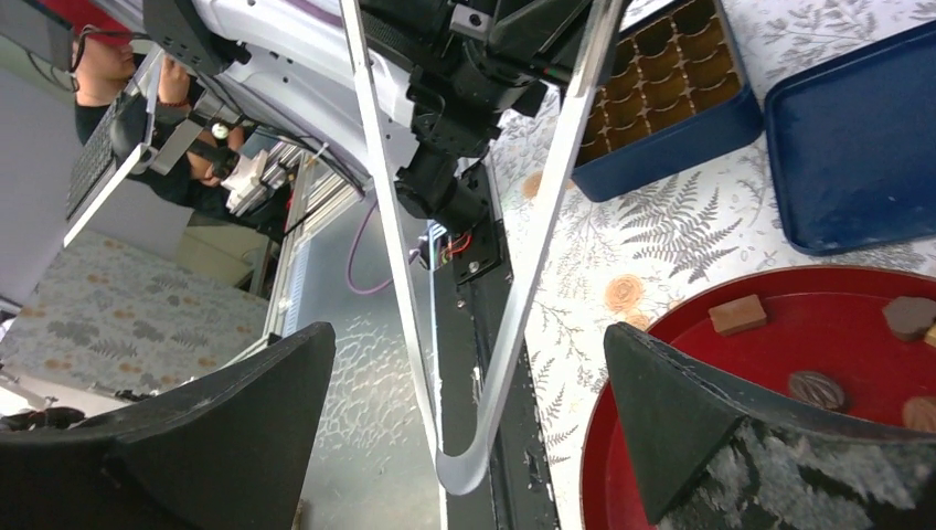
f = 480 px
Estimate how much forward motion is left before the fingertips draw level with the tray seen at (849, 110). Use centimetres.

about 27.2 cm

Relative to where the hand is now, is the red plate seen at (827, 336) left or right?

right

Current distance from fingertips to the chocolate seen at (817, 391), in centimetres?

about 28.1 cm

remaining fingertip advance to the red plate, in centimetres?

about 9.4 cm

